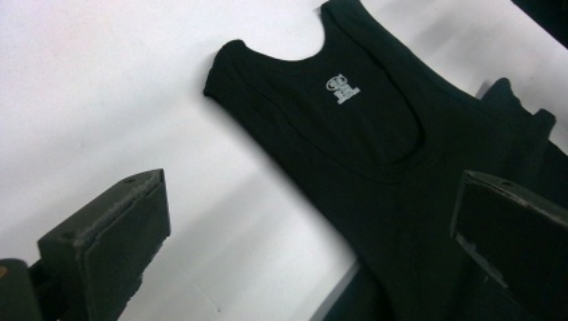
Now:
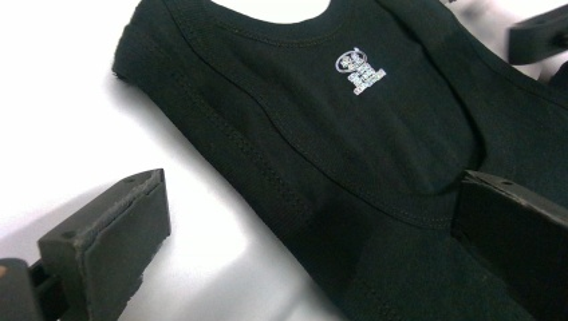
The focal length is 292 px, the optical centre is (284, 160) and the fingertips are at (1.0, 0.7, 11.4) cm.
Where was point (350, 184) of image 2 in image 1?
[333, 155]
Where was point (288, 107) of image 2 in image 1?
[297, 111]
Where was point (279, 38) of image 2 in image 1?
[291, 70]
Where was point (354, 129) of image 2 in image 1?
[337, 125]
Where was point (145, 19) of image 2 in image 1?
[220, 64]
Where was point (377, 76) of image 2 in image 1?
[353, 92]
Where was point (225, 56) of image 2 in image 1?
[261, 82]
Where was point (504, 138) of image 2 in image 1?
[439, 131]
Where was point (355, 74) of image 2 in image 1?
[339, 91]
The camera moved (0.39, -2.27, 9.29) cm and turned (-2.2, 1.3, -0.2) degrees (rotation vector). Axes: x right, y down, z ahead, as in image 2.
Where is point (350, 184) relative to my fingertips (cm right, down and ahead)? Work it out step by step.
In image 1: (333, 155)
Lens distortion: small
With the camera's turn undone = (333, 155) rotated by (2.2, -1.3, 0.2) degrees = (326, 144)
Disparity in y = 144 - 184 = -40 px
Pixels from centre = 144 - 160 = -16 px
Depth = (focal length · move down - pixels from centre · move ahead) / disparity = (292 · (-2.27) - (-16) · 9.29) / (-40) = (-662.84 - (-148.64)) / (-40) = -514.2 / (-40) = 12.9 cm
Right of the camera = (x - centre x) · depth / focal length = (350 - 284) · 12.9 / 292 = 2.9 cm
Down from the camera = (y - centre y) · depth / focal length = (184 - 160) · 12.9 / 292 = 1.1 cm
Offset = (right, down, depth) - fingertips = (2.9, 1.1, 12.9) - (1.0, 0.7, 11.4) = (1.9, 0.4, 1.5) cm
Between the fingers? maybe
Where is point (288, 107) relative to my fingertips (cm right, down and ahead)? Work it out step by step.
In image 1: (297, 111)
Lens distortion: small
With the camera's turn undone = (297, 111) rotated by (2.2, -1.3, 0.2) degrees = (291, 99)
Disparity in y = 99 - 107 = -8 px, too small to triangulate
Depth ≈ 13.2 cm
Right of the camera = (x - centre x) · depth / focal length = (288 - 284) · 13.2 / 292 = 0.2 cm
Down from the camera = (y - centre y) · depth / focal length = (107 - 160) · 13.2 / 292 = -2.4 cm
Offset = (right, down, depth) - fingertips = (0.2, -2.4, 13.2) - (1.0, 0.7, 11.4) = (-0.8, -3.1, 1.8) cm
Between the fingers? no
